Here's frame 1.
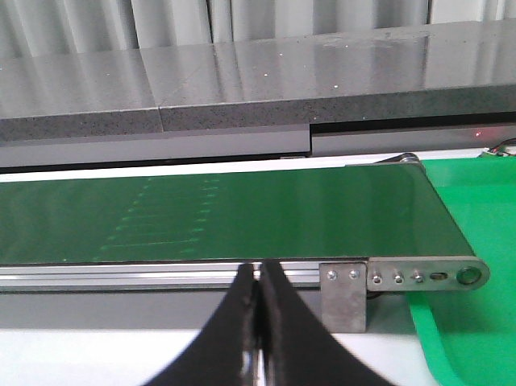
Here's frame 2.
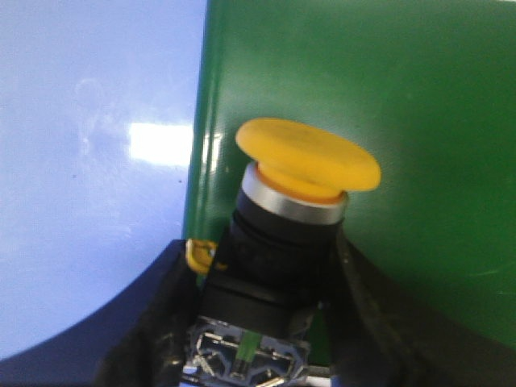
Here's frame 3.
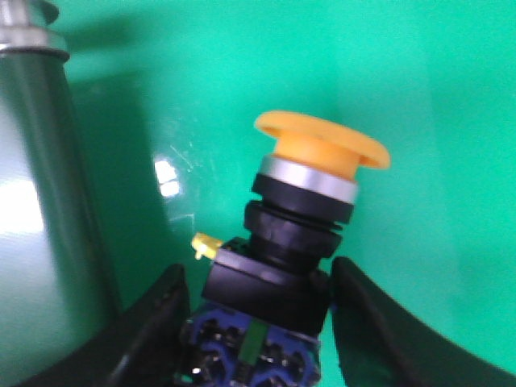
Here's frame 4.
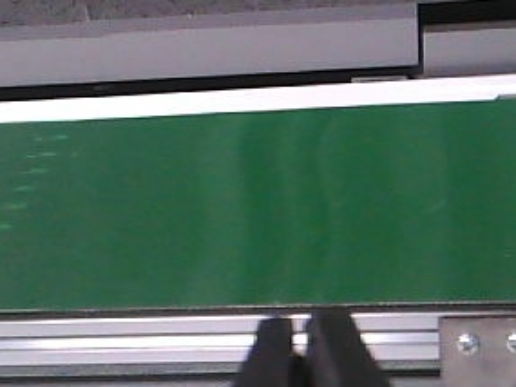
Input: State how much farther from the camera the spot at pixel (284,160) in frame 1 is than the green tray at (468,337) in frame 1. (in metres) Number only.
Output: 0.310
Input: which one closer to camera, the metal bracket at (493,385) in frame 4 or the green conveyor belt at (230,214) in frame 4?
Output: metal bracket
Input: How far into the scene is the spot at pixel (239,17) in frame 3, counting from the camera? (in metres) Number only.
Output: 0.170
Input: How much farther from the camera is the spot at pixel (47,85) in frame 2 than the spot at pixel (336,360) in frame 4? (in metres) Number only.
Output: 0.122
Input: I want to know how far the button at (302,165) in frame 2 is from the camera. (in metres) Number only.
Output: 0.108
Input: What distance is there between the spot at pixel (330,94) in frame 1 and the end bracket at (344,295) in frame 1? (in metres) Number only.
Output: 0.340
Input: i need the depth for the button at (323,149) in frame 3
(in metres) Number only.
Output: 0.105
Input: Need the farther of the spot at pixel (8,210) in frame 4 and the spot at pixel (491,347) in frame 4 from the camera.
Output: spot at pixel (8,210) in frame 4
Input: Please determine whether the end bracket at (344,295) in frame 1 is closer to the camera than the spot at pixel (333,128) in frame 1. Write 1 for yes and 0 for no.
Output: 1
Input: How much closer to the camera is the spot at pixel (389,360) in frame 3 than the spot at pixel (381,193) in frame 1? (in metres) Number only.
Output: 0.298
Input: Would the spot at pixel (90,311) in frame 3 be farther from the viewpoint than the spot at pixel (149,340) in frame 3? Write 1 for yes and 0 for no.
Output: 1
